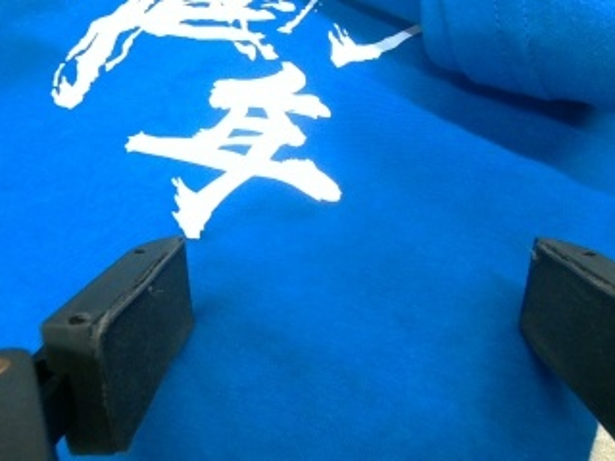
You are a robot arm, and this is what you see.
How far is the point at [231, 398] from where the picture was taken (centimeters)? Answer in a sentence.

Seen from the camera, the point at [231, 398] lies at a depth of 8.3 centimeters.

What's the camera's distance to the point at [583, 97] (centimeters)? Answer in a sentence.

The distance from the camera to the point at [583, 97] is 11.6 centimeters.

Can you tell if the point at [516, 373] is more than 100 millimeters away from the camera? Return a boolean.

false

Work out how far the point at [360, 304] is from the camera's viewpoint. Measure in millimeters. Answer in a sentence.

In this image, the depth of the point at [360, 304] is roughly 91 millimeters.

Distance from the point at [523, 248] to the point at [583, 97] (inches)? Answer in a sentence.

The straight-line distance between the point at [583, 97] and the point at [523, 248] is 2.1 inches.

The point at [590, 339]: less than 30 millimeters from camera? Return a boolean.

false

